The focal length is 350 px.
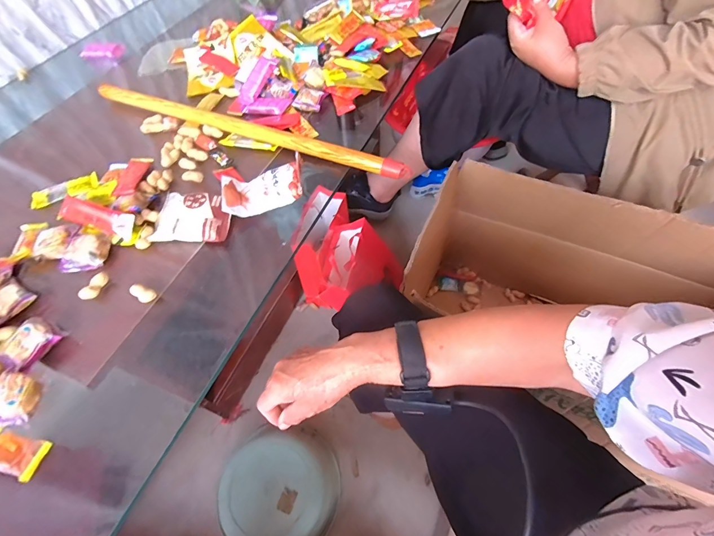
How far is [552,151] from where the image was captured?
0.703 meters

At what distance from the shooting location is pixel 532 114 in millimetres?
651

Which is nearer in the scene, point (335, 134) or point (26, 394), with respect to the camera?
point (26, 394)

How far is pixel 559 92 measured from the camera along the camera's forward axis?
0.603 meters

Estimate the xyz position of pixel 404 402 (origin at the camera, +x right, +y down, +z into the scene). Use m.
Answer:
(0.048, 0.138, 0.356)

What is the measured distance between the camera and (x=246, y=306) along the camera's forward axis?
1836 millimetres

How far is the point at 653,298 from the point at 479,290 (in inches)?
14.44

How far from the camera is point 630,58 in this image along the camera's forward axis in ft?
1.666

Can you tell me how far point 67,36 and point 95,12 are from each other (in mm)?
91

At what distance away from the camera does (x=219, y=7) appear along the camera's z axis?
1.096 meters

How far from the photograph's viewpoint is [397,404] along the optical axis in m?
0.360

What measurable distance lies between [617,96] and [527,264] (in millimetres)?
414

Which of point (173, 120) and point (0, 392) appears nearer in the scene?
point (0, 392)

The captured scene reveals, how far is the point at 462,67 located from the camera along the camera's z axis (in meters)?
0.633

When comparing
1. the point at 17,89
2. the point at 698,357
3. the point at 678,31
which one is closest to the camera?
the point at 698,357

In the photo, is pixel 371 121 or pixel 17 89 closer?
pixel 17 89

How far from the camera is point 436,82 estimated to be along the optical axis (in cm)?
66.8

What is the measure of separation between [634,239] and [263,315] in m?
0.776

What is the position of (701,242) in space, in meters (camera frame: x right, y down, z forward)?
(0.575, -0.043, 0.578)

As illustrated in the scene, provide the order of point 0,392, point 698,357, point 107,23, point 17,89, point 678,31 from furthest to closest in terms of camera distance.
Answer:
1. point 107,23
2. point 17,89
3. point 678,31
4. point 0,392
5. point 698,357

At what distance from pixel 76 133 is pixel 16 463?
84.9 cm

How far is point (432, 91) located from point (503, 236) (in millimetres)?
371

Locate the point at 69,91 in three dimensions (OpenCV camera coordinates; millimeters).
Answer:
(-695, -427, 836)
